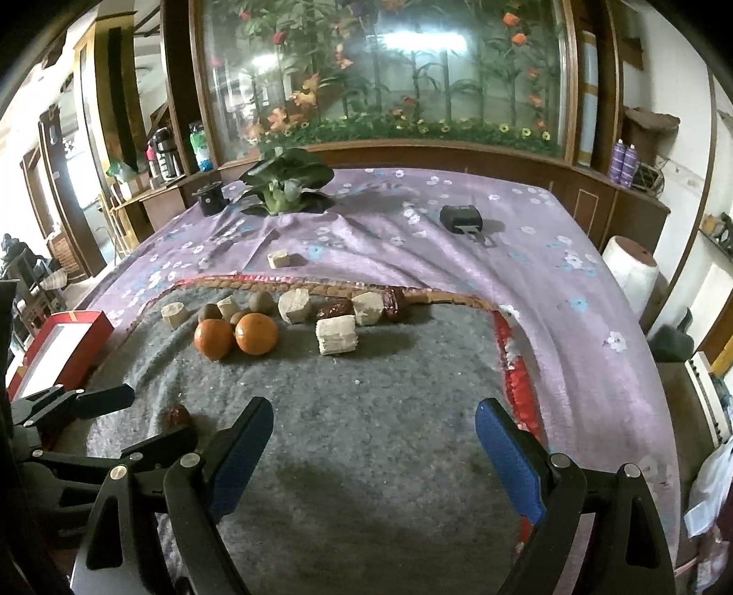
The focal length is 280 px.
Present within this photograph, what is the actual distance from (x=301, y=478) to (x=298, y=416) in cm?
4.2

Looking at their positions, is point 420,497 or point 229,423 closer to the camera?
point 420,497

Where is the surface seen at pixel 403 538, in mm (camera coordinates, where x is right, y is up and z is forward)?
(19, -120, 103)

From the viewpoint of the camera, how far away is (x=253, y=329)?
0.198m

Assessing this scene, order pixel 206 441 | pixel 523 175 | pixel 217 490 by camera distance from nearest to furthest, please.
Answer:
pixel 217 490 < pixel 206 441 < pixel 523 175

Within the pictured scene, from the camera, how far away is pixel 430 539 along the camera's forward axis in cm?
10.0

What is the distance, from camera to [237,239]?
394 millimetres

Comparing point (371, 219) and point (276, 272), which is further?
point (371, 219)

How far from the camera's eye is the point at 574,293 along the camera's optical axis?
0.238m

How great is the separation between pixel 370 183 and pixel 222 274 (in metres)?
0.349

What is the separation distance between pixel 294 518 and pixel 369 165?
129.9 cm

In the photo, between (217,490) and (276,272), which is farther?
(276,272)

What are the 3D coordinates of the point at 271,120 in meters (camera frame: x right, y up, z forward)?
(-0.466, 0.887, 1.149)

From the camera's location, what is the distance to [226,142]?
1.247m

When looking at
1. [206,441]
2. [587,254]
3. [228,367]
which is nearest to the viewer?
[206,441]

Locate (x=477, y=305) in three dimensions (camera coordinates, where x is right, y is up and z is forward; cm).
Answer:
(8.9, -0.5, 21.7)

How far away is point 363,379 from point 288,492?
0.294ft

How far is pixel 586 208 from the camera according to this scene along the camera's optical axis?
97.5 centimetres

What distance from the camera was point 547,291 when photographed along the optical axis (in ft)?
0.804

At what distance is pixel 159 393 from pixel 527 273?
0.373 metres

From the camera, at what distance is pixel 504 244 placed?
0.320m

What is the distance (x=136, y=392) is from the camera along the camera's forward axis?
178mm

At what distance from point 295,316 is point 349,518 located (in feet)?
0.509
